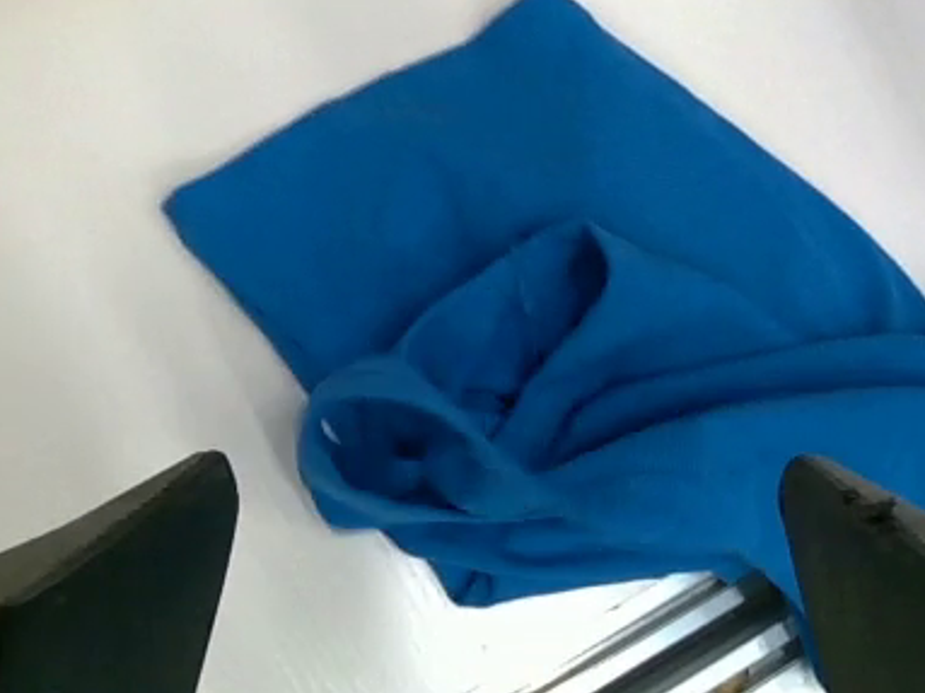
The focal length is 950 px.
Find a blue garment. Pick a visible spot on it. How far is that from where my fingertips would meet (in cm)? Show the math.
Where the fingertips would meet: at (515, 486), depth ≈ 14.9 cm
Blue garment: at (568, 319), depth ≈ 36.0 cm
Ahead = object depth − fingertip depth = 36.0 − 14.9 = 21.1 cm
Right of the fingertips ≈ 1.8 cm
Down from the fingertips ≈ -3.6 cm
Distance = √(ahead² + right² + down²) = √(21.1² + 1.8² + (-3.6)²) = 21.5 cm
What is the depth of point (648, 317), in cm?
35.5
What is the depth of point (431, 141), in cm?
37.5
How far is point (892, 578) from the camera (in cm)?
11.0
